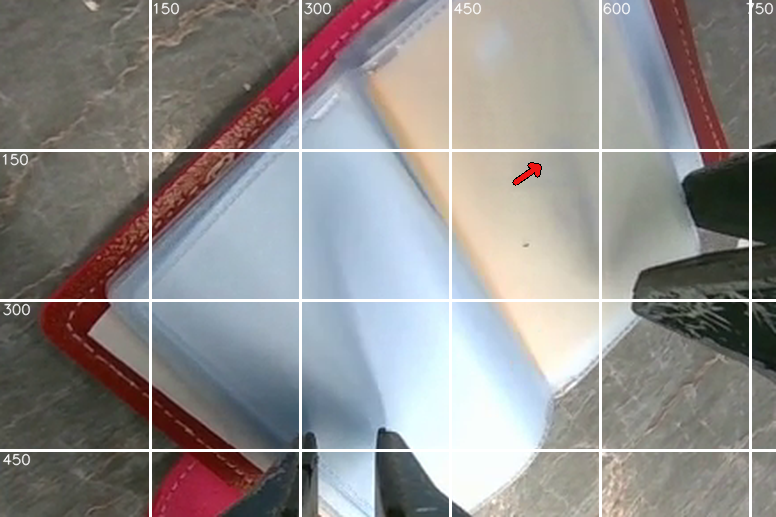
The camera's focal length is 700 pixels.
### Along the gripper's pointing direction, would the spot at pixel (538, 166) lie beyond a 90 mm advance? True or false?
false

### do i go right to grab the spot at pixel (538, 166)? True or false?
true

